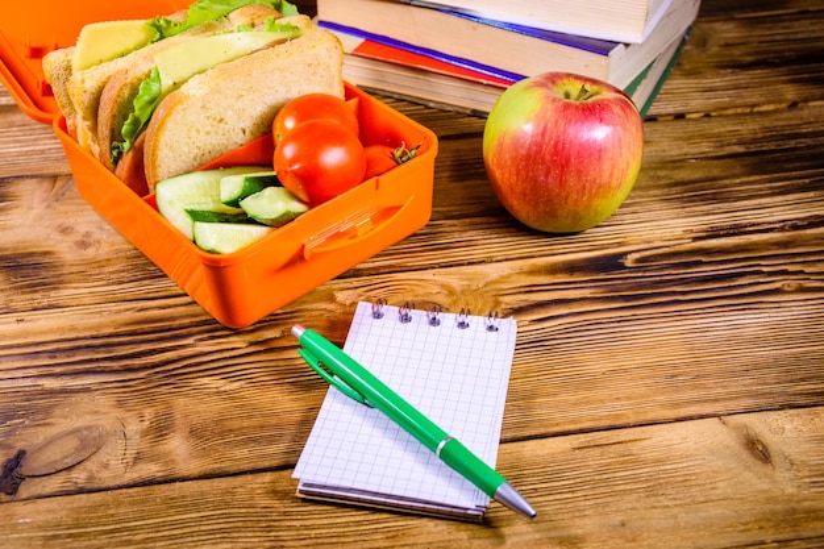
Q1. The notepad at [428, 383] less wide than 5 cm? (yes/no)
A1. no

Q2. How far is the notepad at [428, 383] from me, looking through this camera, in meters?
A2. That's 0.615 m.

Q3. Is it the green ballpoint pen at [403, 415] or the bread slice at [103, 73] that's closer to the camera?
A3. It looks like the green ballpoint pen is nearer.

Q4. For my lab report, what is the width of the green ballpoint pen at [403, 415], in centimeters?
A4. I'd put it at 1.0 cm.

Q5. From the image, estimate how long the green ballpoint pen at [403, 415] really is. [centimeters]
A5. Approximately 13.4 cm.

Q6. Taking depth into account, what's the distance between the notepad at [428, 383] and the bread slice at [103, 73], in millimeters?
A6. Roughly 236 mm in a straight line.

